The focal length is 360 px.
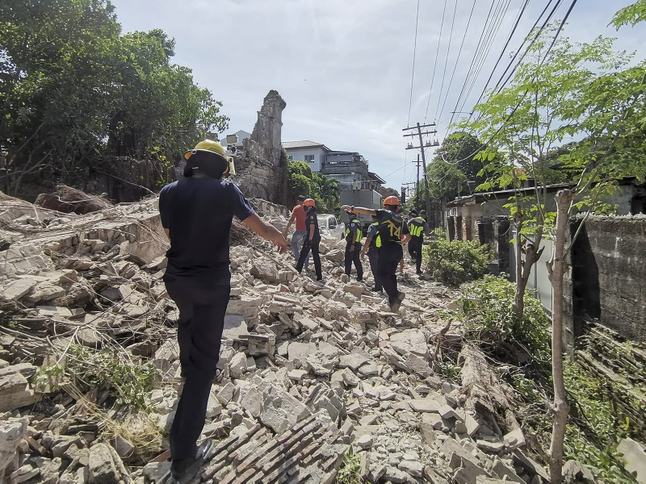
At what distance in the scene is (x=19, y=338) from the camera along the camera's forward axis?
8.53 ft

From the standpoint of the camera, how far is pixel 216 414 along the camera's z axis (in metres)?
2.36

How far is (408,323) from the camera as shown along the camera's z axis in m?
4.79

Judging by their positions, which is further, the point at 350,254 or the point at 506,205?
the point at 350,254

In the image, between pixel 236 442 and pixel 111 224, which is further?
pixel 111 224

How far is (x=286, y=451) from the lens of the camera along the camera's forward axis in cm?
207

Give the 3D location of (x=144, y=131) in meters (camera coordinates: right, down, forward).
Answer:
(-6.92, -4.31, 13.79)

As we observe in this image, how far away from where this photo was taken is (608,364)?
13.8ft

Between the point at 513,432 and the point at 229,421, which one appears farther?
the point at 513,432

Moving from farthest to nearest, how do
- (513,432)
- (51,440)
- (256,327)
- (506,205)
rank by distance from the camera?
(506,205) → (256,327) → (513,432) → (51,440)

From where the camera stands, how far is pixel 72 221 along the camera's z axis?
5645 mm

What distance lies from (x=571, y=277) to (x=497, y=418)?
3.12 m

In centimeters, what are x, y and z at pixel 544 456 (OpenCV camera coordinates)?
(163, 158, 264)

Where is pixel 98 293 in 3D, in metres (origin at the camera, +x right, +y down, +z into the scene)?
(-2.30, 0.52, 3.63)

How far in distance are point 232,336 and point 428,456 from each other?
75.5 inches

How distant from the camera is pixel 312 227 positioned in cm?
706

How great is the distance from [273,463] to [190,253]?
1.27m

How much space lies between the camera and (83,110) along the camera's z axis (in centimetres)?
1180

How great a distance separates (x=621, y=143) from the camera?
2635 mm

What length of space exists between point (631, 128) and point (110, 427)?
3.97 meters

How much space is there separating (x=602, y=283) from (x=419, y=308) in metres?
2.36

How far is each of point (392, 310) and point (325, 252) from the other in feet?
17.1

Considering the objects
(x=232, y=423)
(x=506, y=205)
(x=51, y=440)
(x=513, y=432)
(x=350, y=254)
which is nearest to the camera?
(x=51, y=440)
